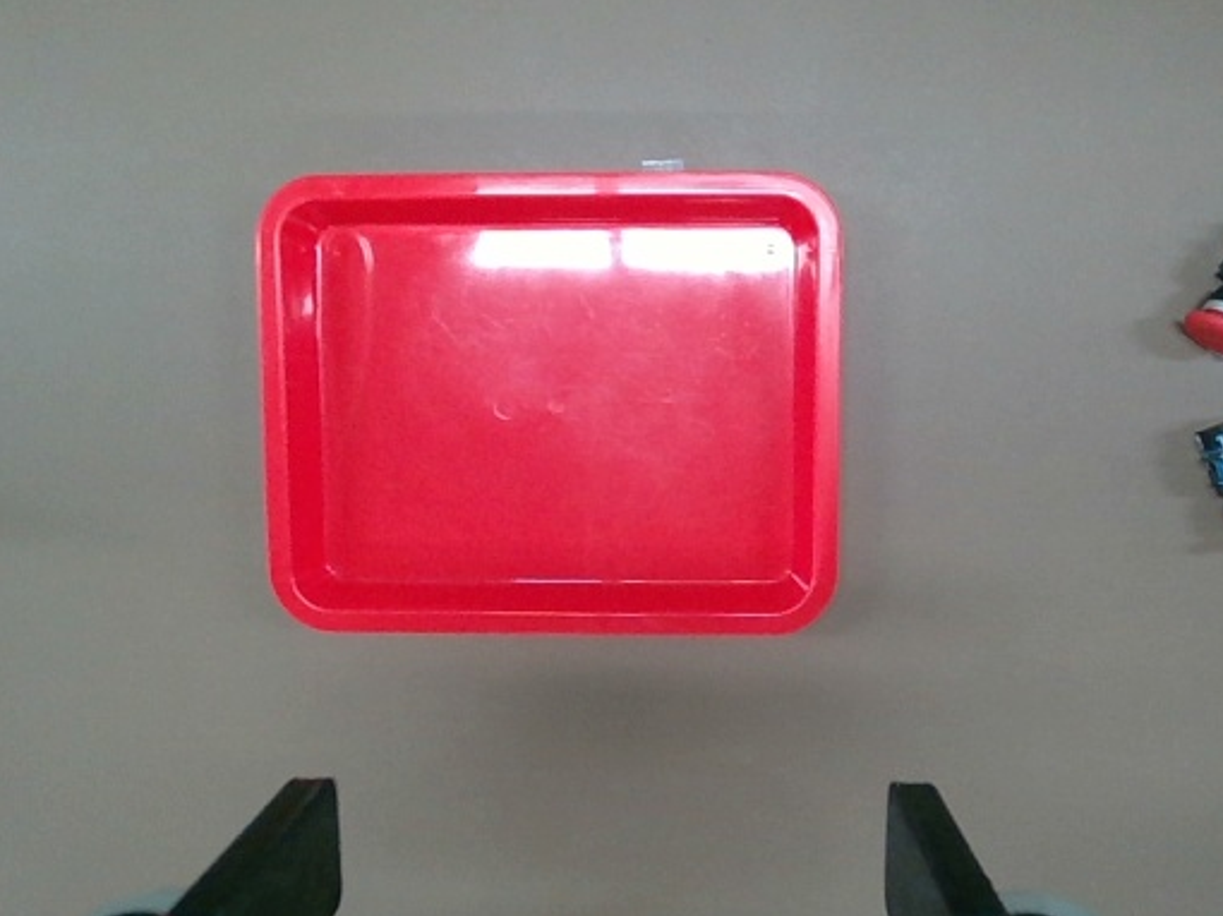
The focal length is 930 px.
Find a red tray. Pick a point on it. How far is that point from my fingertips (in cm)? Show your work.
Where the fingertips would meet: pixel (615, 803), depth ~ 16.4 cm
Red tray: pixel (552, 387), depth ~ 55.7 cm
Ahead = object depth - fingertip depth = 55.7 - 16.4 = 39.3 cm
Right of the fingertips ~ -6.2 cm
Down from the fingertips ~ -10.1 cm
Total distance = sqrt(ahead**2 + right**2 + down**2) = sqrt(39.3**2 + (-6.2)**2 + (-10.1)**2) = 41.0 cm
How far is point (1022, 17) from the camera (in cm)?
53.2
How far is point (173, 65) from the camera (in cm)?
54.5
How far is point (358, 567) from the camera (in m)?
0.571
